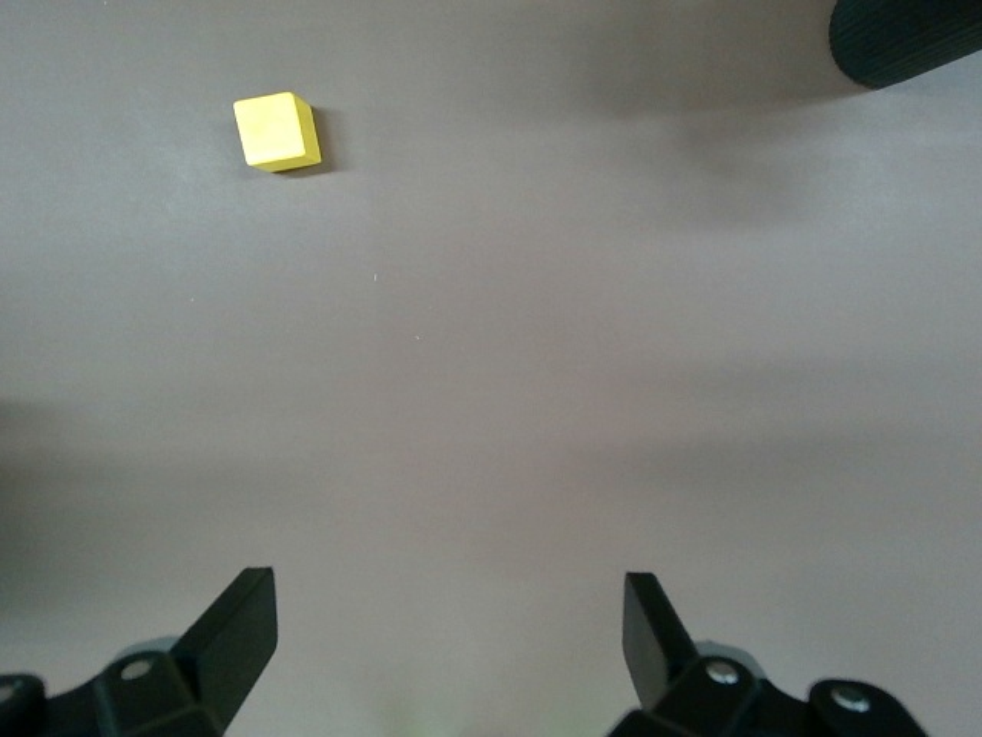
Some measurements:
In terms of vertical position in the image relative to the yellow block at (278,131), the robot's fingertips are further down.
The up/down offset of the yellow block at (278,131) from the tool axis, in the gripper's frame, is 213 mm up.
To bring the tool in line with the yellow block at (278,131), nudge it left.
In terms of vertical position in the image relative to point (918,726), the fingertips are further up.
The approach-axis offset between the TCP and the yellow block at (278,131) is 334 mm.
